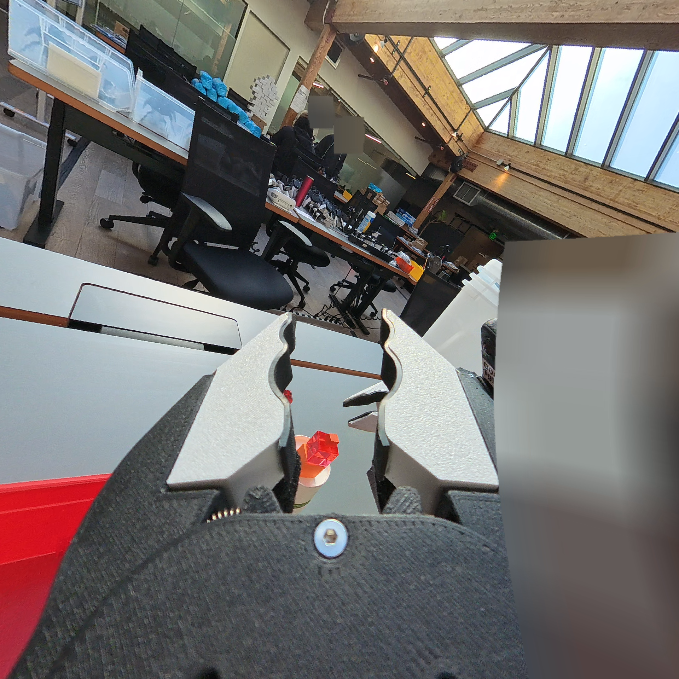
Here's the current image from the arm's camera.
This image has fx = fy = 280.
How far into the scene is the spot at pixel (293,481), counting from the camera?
Approx. 29.7cm
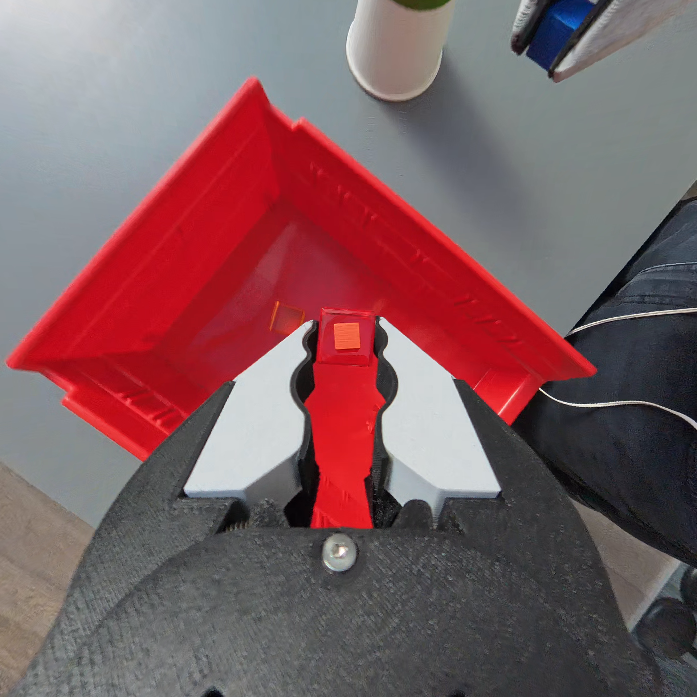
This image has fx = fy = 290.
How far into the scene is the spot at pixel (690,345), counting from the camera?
Approx. 22.9cm
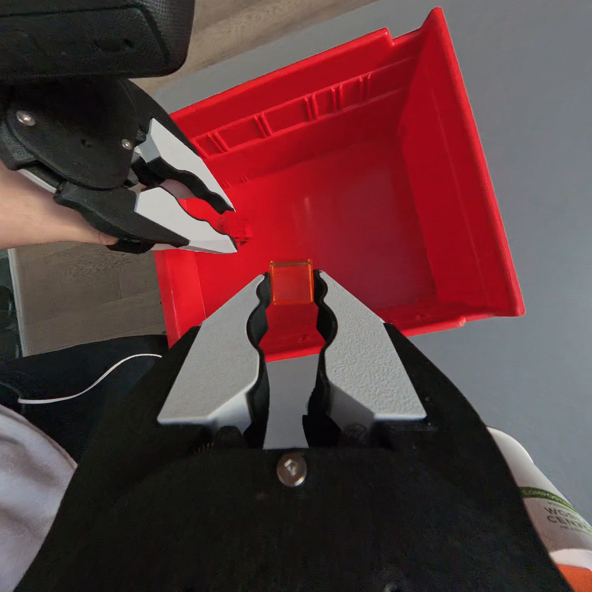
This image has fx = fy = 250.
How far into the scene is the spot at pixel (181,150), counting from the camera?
Approx. 17.9cm
